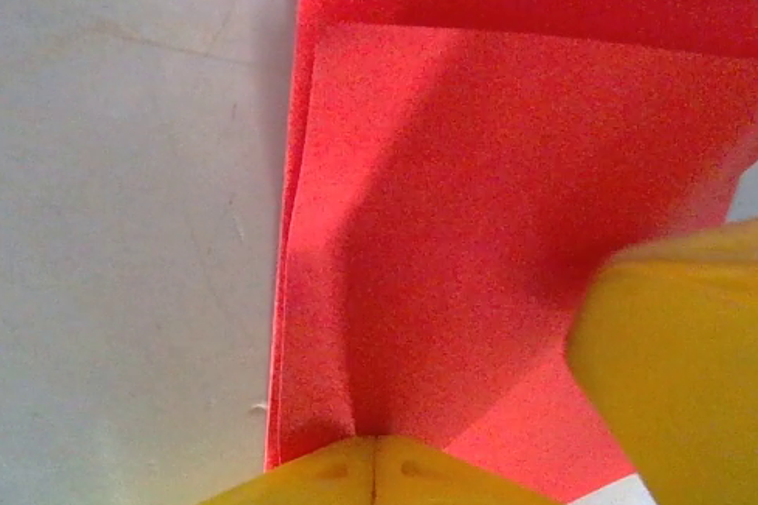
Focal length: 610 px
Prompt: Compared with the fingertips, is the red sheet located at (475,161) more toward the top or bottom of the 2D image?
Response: Top.

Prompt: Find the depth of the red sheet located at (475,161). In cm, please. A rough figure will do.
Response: 8 cm.

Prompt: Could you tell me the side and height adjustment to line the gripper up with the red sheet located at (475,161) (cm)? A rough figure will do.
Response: 1 cm to the right / 5 cm up.

